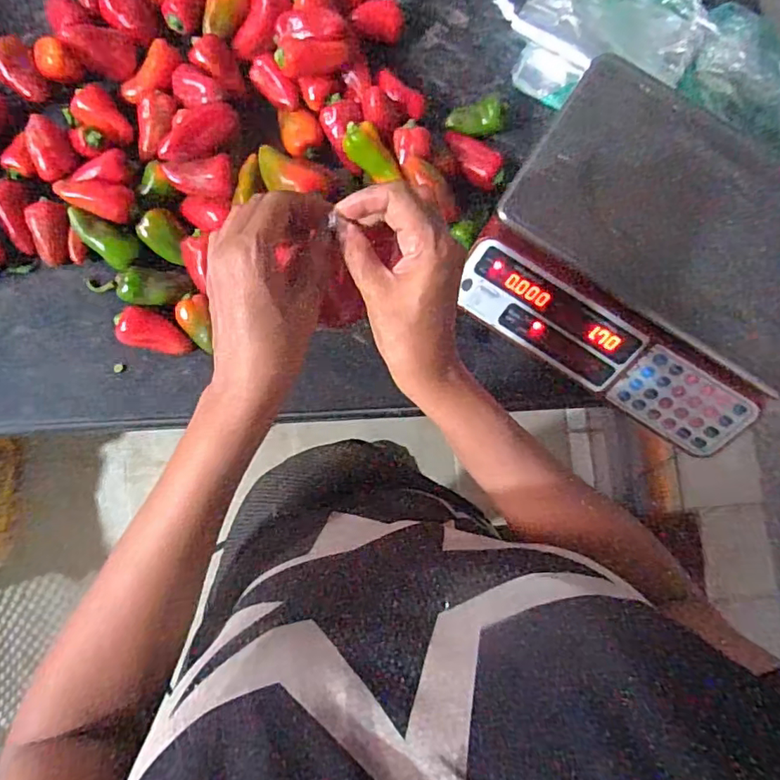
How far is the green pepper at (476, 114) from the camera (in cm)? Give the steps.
Edge pixels: (446, 128), (506, 105)
Actual size ≈ 7.8 cm
Size in pixels = √((506 − 446)² + (128 − 105)²) = 64 px
Focal length ≈ 540 px
Distance from the camera = focal length × actual size ÷ size in pixels = 540 × 7.8 ÷ 64 = 65.8 cm
